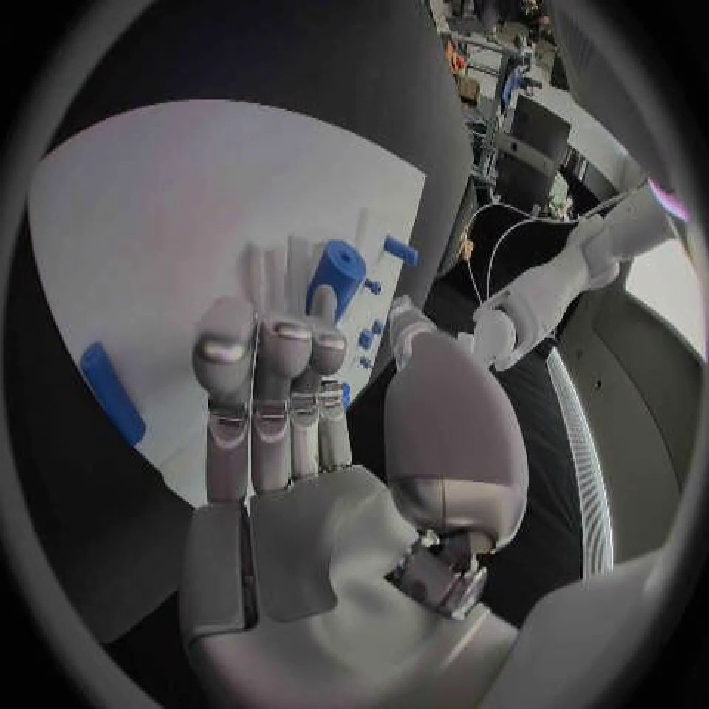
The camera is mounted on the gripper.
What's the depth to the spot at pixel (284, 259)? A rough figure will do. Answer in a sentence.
From where the picture was taken, the spot at pixel (284, 259) is about 13 cm away.

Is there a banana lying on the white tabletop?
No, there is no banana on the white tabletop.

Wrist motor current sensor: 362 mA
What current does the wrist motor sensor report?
362 mA

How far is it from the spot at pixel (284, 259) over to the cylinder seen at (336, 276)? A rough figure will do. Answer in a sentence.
In the real scene, the spot at pixel (284, 259) and the cylinder seen at (336, 276) are separated by 4 cm, point to point.

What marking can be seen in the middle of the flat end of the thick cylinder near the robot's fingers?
There is a small dark hole or dot in the middle of its end.

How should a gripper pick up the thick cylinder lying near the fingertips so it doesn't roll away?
Grip it around its curved sides.

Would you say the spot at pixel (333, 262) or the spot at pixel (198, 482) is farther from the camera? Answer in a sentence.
Of the spot at pixel (333, 262) and the spot at pixel (198, 482), the more remote from the camera is the spot at pixel (198, 482).

